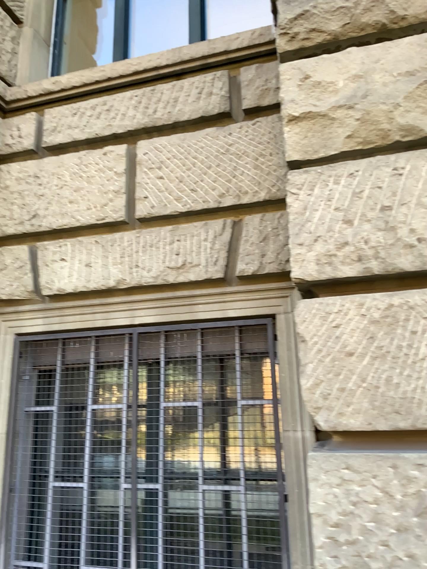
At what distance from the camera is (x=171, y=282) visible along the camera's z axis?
226 centimetres

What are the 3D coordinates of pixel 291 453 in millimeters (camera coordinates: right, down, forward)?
(324, 721, 1939)

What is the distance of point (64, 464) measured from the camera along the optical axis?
2.33 metres

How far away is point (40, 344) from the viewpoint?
2.57m

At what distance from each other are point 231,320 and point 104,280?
663mm

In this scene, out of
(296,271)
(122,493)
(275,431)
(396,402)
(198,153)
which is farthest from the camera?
(198,153)

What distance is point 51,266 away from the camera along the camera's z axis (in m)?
2.47

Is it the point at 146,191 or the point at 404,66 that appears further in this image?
the point at 146,191

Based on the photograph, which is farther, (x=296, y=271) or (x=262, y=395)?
(x=262, y=395)

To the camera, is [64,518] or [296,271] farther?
[64,518]

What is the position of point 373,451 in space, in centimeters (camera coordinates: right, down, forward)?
(50, 54, 147)

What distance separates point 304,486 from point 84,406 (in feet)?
3.88

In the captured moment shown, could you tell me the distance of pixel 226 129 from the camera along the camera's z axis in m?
2.37

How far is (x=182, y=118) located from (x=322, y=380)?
156 centimetres

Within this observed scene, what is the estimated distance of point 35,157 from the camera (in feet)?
8.80

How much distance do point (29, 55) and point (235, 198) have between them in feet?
6.11

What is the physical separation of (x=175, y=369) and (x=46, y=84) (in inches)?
72.4

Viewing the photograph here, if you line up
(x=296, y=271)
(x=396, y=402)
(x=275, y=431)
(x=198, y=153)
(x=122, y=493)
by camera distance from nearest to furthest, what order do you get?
1. (x=396, y=402)
2. (x=296, y=271)
3. (x=275, y=431)
4. (x=122, y=493)
5. (x=198, y=153)

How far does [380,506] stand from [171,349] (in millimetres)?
1230

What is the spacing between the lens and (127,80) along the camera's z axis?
8.59 feet

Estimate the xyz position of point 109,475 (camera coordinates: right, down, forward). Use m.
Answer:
(-0.50, 0.95, 2.28)

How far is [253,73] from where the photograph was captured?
2.43 m

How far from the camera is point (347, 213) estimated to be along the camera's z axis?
5.51 ft
